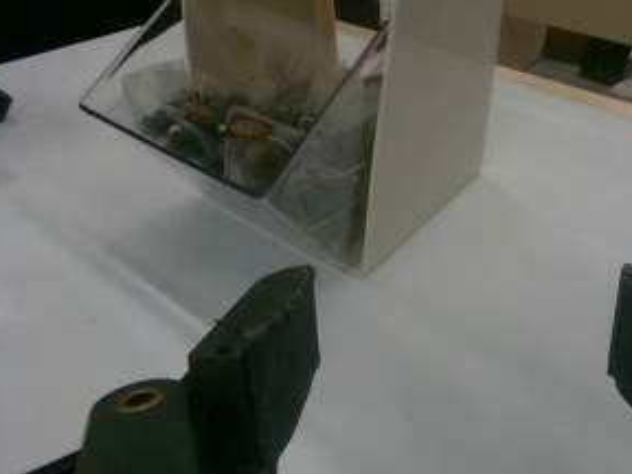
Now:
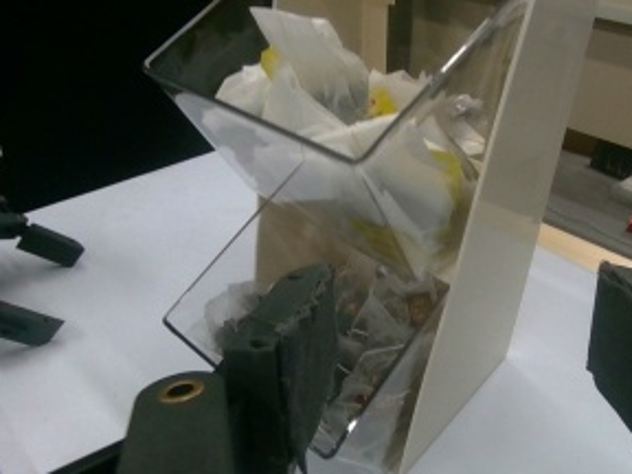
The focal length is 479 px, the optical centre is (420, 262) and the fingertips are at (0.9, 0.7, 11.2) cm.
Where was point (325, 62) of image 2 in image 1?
out of view
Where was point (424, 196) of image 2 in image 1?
out of view
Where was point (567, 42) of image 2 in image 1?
out of view
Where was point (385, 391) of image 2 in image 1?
[325, 161]
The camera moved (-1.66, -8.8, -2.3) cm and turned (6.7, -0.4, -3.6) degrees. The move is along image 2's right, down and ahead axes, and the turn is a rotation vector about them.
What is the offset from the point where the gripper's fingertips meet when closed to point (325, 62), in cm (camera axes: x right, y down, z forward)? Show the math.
In image 1: out of view, so can't triangulate
Estimated depth: about 18.1 cm
Right of the camera = (x - centre x) * depth / focal length = (325 - 420) * 18.1 / 479 = -3.6 cm
Down from the camera = (y - centre y) * depth / focal length = (62 - 262) * 18.1 / 479 = -7.6 cm
From the fingertips = (right, down, depth) - fingertips = (-3.6, -7.6, 18.1) - (0.9, 0.7, 11.2) = (-4.5, -8.3, 6.9) cm
Between the fingers? no
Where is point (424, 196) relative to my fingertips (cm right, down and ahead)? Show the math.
In image 1: out of view, so can't triangulate
Estimated depth: about 18.9 cm
Right of the camera = (x - centre x) * depth / focal length = (424 - 420) * 18.9 / 479 = 0.2 cm
Down from the camera = (y - centre y) * depth / focal length = (196 - 262) * 18.9 / 479 = -2.6 cm
From the fingertips = (right, down, depth) - fingertips = (0.2, -2.6, 18.9) - (0.9, 0.7, 11.2) = (-0.7, -3.3, 7.7) cm
Between the fingers? no
